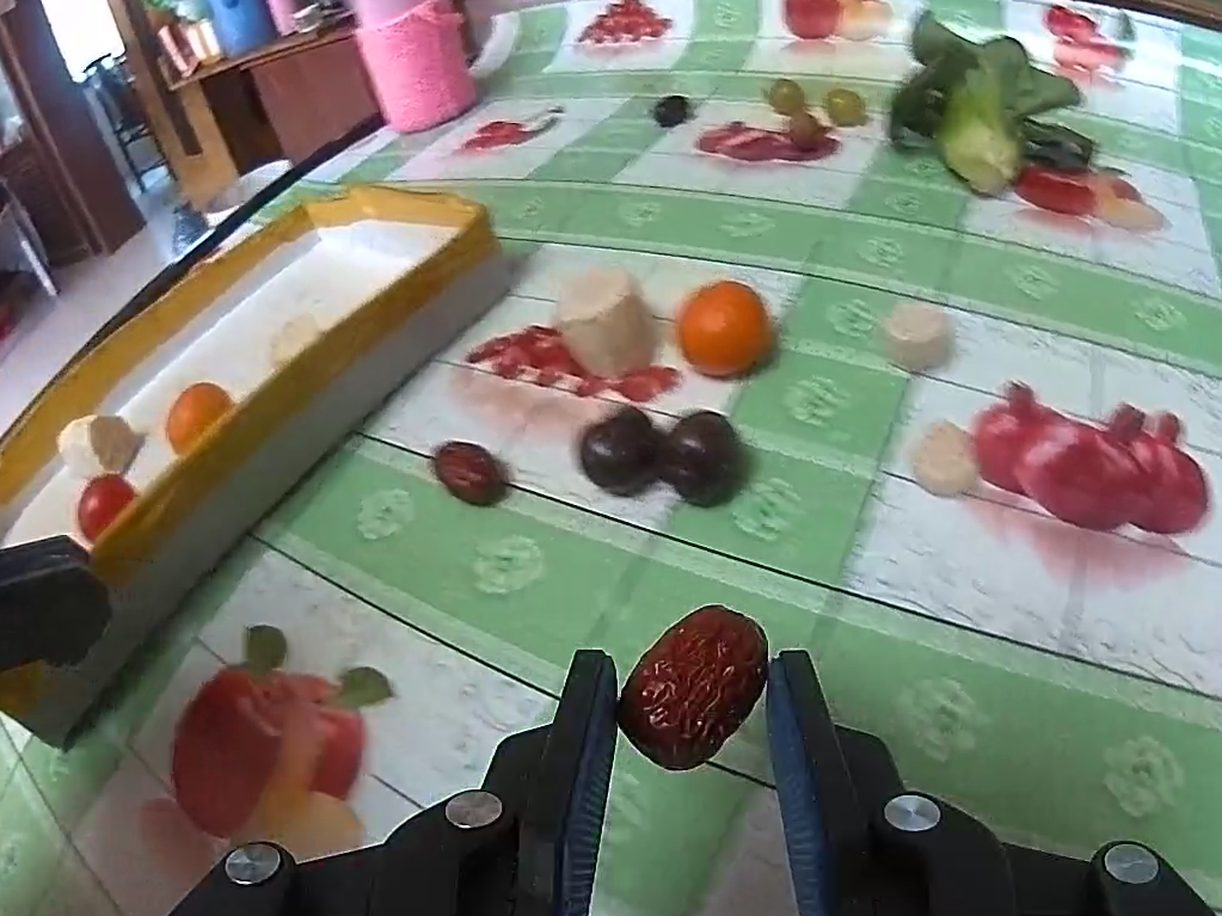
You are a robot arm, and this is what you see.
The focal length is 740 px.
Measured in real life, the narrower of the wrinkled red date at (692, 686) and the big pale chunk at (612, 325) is the wrinkled red date.
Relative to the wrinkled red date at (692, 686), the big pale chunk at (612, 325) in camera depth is farther.
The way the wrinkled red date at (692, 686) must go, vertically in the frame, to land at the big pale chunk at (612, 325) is up.
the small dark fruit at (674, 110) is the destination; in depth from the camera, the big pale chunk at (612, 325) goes farther
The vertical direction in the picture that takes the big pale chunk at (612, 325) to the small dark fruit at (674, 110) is up.
